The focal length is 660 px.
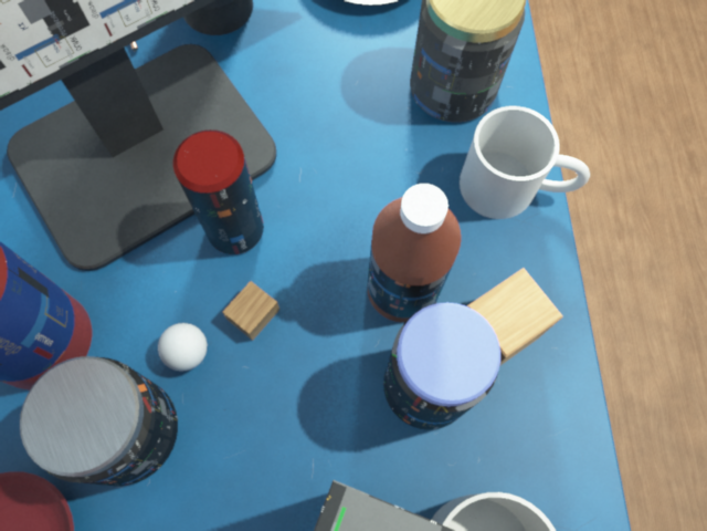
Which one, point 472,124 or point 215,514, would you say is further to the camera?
point 472,124

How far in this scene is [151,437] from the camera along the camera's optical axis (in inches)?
18.88

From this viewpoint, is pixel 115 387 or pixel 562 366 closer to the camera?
pixel 115 387

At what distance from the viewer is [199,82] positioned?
25.92 inches

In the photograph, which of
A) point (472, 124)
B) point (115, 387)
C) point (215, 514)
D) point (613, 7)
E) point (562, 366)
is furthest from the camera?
point (613, 7)

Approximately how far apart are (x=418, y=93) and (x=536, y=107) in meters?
0.123

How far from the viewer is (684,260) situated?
1.410m

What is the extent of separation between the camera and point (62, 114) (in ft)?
2.113

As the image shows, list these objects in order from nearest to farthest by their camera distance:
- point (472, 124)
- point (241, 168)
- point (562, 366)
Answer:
point (241, 168)
point (562, 366)
point (472, 124)

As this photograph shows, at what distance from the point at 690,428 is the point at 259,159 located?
1081mm

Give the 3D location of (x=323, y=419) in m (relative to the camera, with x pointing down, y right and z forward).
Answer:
(0.130, -0.026, 0.557)

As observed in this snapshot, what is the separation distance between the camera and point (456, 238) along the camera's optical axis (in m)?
0.475

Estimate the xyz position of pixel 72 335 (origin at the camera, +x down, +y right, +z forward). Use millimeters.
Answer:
(57, -229, 538)

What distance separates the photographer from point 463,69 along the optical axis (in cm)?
57.3

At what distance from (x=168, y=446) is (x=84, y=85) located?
11.68 inches

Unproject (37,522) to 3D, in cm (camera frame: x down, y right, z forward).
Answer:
(20.3, -25.0, 52.3)

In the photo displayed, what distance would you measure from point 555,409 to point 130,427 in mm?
341

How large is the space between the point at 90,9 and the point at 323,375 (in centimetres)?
33.4

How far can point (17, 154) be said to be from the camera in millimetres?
628

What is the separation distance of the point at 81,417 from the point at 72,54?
262 mm

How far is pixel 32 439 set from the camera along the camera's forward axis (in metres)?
0.446

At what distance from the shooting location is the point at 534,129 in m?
0.587

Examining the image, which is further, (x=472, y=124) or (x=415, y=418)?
(x=472, y=124)
